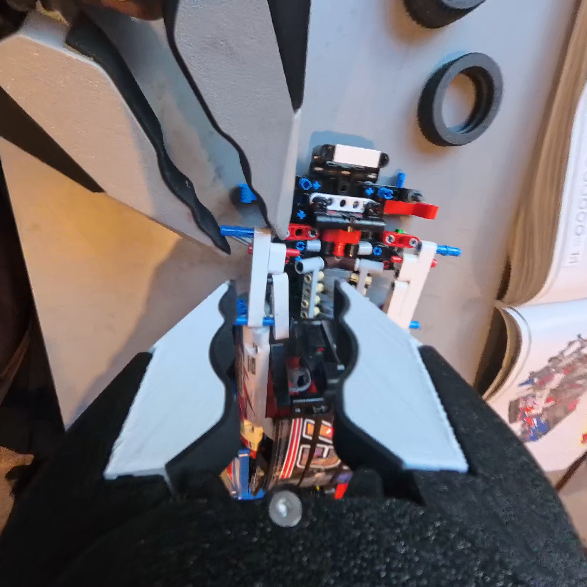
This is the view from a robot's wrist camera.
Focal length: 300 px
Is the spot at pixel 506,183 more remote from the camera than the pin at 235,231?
yes
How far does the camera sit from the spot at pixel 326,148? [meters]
0.167
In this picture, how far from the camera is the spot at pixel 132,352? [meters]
0.208
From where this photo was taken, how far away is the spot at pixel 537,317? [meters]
0.239
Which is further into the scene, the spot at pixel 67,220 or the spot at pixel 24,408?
spot at pixel 24,408
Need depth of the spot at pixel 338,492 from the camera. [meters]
0.239
